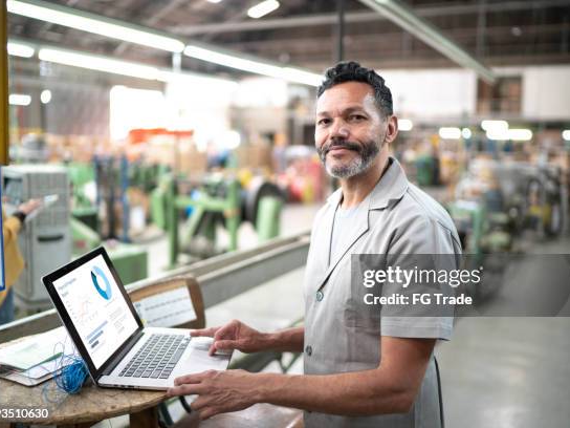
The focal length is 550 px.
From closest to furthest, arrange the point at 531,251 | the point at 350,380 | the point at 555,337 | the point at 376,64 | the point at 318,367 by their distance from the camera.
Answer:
the point at 350,380, the point at 318,367, the point at 555,337, the point at 531,251, the point at 376,64

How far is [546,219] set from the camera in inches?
409

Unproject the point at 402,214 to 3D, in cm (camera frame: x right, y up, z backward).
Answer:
(32, 0, -148)

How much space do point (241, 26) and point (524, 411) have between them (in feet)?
34.3

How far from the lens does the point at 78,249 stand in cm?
534

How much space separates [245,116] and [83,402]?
779 inches

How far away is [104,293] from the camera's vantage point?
1.76 meters

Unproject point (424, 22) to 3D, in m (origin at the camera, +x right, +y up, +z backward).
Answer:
(1.24, 1.70, -4.84)

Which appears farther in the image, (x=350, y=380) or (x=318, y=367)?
(x=318, y=367)

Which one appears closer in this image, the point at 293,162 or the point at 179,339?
the point at 179,339

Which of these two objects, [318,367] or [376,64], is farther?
[376,64]

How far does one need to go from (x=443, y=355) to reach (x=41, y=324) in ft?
11.0

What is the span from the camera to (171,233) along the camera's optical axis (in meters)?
7.45

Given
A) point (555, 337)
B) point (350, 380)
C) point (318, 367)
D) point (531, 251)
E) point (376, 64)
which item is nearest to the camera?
point (350, 380)

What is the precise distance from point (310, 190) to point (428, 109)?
6.41 m

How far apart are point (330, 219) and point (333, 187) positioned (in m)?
4.48

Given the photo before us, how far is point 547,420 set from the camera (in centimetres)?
344

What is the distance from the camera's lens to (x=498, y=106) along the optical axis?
1803 cm

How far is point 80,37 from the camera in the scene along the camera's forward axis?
11685mm

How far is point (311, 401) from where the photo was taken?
4.51 ft

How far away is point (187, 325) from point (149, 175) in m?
8.20

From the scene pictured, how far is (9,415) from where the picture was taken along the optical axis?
1.43m

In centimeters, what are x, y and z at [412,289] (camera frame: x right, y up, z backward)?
(32, -19, -137)
